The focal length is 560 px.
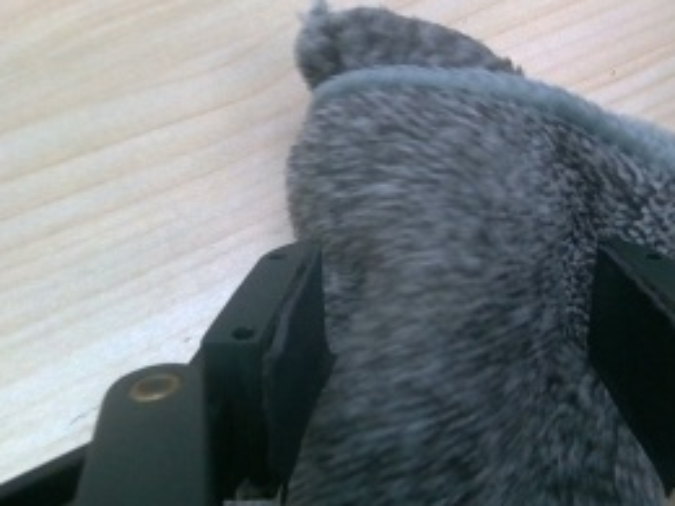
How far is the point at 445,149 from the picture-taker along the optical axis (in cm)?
13.3

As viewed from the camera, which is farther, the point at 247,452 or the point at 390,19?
the point at 390,19

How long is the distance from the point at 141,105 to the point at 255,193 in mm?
41

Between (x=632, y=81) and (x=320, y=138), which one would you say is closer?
(x=320, y=138)

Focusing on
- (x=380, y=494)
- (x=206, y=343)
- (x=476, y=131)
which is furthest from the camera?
(x=476, y=131)

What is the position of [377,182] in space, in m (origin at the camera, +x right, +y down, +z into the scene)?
(0.010, -0.016, 0.132)

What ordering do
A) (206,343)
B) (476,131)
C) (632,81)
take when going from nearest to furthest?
(206,343) < (476,131) < (632,81)

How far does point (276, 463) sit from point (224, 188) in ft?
0.312

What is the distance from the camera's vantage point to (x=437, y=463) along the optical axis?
0.099 meters

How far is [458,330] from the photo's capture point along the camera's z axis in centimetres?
11.2

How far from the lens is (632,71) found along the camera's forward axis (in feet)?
0.542

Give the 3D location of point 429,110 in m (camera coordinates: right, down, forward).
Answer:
(0.023, -0.036, 0.138)

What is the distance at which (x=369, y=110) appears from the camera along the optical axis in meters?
0.141

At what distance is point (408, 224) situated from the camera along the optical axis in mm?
125

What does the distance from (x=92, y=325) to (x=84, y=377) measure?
13 millimetres

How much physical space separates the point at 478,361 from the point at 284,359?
0.049m

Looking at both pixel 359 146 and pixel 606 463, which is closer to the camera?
pixel 606 463

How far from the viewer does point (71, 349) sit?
0.145 metres

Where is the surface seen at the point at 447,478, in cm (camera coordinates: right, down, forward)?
(2.0, 4.0, 9.9)

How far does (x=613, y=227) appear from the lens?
0.427ft

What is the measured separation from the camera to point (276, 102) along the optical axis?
0.530 feet

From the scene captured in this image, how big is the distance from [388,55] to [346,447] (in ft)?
0.327
